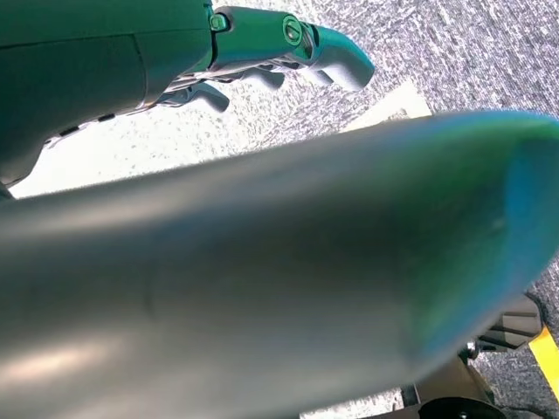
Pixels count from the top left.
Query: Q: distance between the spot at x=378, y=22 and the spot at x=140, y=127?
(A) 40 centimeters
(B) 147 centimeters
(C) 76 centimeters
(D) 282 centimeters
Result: C
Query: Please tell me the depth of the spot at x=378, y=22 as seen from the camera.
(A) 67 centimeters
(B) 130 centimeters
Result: A
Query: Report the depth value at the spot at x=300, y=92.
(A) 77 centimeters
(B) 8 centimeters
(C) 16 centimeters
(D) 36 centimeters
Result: A
